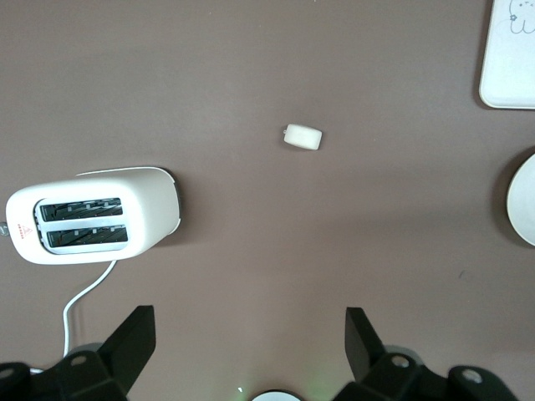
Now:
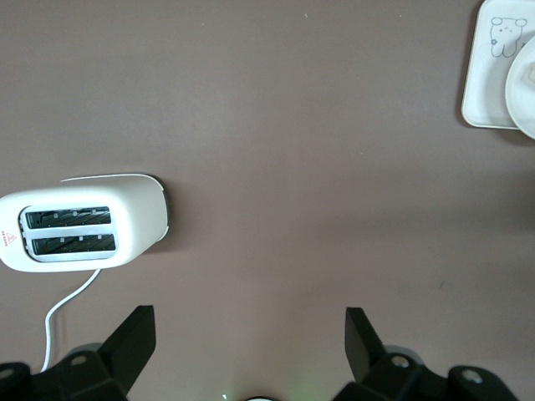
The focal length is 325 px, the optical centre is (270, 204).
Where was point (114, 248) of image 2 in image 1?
[126, 239]
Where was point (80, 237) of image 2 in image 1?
[94, 230]
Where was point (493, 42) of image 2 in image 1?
[513, 17]
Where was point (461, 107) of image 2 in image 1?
[479, 87]
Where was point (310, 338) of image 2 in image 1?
[326, 330]
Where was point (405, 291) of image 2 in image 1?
[423, 281]
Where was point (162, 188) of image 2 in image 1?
[173, 180]
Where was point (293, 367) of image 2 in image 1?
[309, 359]
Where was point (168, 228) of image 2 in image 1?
[180, 220]
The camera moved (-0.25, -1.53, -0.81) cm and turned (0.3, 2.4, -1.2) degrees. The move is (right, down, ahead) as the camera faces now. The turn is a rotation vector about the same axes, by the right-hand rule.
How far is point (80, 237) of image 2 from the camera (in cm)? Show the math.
In image 1: (94, 230)
Lens distortion: small
Without the rotation = (94, 230) rotated by (-0.3, -2.4, 1.2) degrees = (75, 228)
Shift in y = 228 - 237 = -9 px, too small to triangulate
Depth: about 50.8 cm
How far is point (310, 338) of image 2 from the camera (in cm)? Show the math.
In image 1: (326, 330)
Lens distortion: small
Without the rotation = (326, 330) rotated by (-0.3, -2.4, 1.2) degrees = (310, 332)
Shift in y = 332 - 338 = -6 px, too small to triangulate
Depth: about 67.8 cm
